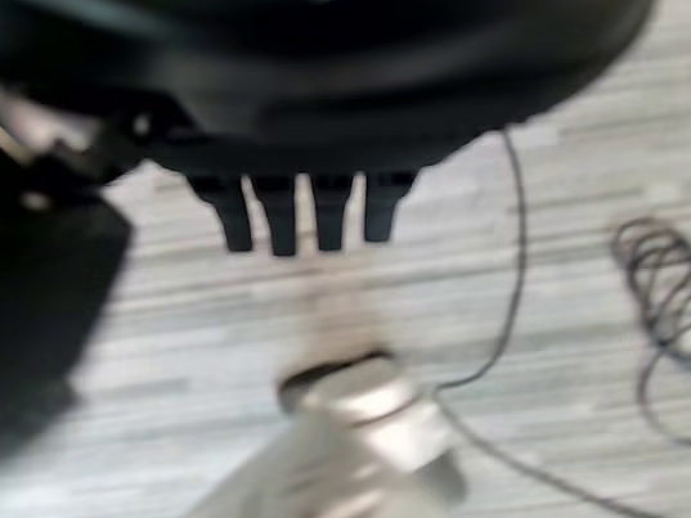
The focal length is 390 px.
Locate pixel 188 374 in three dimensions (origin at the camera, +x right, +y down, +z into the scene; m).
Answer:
(-0.245, 0.181, 0.597)

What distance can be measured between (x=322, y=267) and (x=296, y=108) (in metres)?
0.532

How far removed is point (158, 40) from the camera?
5.2 centimetres

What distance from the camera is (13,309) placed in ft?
0.380

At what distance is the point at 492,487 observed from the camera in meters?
0.567

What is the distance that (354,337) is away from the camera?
1.928 ft

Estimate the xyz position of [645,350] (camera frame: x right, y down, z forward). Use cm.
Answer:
(42.9, 13.1, 57.7)

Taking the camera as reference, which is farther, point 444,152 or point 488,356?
point 488,356

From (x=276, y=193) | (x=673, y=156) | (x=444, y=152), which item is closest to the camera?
(x=444, y=152)

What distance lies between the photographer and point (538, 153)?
57.3cm

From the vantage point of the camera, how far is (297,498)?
277mm

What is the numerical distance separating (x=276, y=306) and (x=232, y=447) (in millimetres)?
223

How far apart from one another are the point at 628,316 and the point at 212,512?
59.0 cm

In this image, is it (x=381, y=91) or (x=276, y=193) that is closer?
(x=381, y=91)

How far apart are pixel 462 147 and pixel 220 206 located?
0.089m

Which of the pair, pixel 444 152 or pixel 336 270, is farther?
pixel 336 270

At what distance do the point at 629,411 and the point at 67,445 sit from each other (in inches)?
33.60

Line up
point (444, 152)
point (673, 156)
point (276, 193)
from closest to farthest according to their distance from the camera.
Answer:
point (444, 152) → point (276, 193) → point (673, 156)

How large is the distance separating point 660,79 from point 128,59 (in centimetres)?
73.6

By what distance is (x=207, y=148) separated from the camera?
0.095 meters

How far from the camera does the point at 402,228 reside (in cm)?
59.6

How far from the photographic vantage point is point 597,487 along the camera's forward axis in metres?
0.560

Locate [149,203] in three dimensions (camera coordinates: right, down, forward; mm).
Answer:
(-313, -88, 609)
